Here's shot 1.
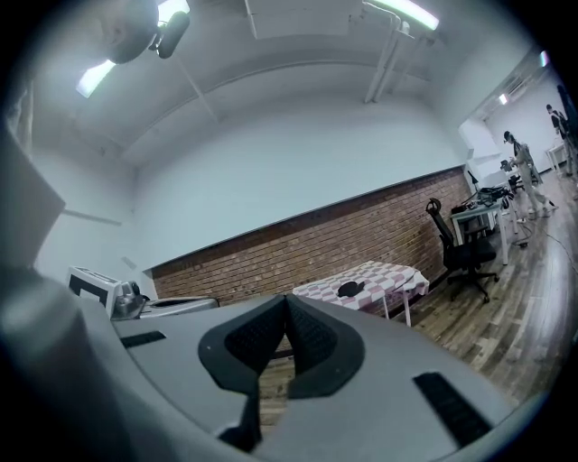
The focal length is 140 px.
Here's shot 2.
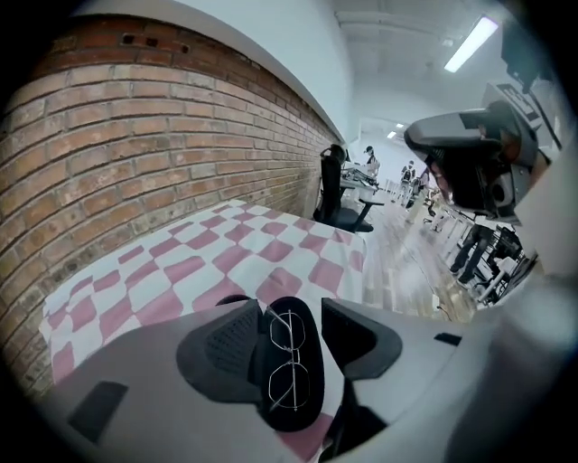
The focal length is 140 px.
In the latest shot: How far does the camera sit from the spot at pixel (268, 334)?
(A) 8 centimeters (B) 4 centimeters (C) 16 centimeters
C
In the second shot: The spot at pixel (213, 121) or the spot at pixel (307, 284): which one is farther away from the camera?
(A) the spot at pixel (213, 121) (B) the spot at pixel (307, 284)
A
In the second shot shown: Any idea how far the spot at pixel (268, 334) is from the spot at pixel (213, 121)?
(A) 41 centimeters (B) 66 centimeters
B
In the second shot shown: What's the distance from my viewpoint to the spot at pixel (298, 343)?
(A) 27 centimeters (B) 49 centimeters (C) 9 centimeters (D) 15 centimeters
D
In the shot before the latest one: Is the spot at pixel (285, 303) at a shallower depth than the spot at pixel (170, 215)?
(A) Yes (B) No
A
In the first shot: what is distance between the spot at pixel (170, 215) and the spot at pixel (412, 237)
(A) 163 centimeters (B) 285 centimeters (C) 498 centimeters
B
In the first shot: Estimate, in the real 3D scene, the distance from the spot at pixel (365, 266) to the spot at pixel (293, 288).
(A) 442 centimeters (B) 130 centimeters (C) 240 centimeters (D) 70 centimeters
D
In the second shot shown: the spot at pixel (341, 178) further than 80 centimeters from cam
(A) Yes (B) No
A
